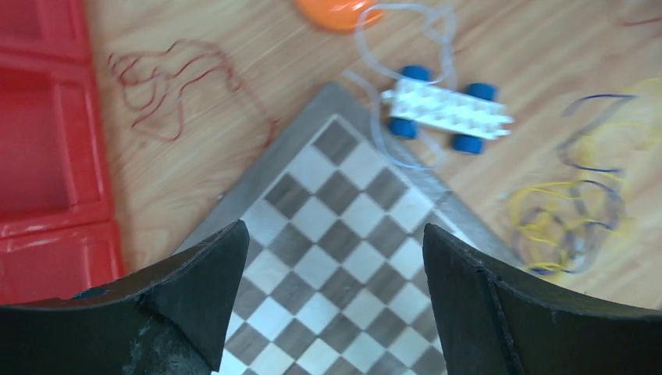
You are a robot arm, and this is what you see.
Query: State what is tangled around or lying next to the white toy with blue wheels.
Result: A pale, whitish-blue string lies looped next to the toy and partly over it.
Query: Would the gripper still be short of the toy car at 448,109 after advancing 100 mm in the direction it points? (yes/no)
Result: yes
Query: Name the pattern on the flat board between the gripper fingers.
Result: Grey and white checks
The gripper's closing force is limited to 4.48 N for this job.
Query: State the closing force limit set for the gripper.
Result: 4.48 N
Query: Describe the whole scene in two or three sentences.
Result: A board lies on a wooden surface, seen from above between two dark gripper fingers. Around it are loose strings in several colours, a white toy with blue wheels and an orange object at the top edge. A red container with compartments stands on the left.
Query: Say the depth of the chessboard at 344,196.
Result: Estimated at 294 mm.
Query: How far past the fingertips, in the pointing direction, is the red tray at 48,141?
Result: That'd be 131 mm.
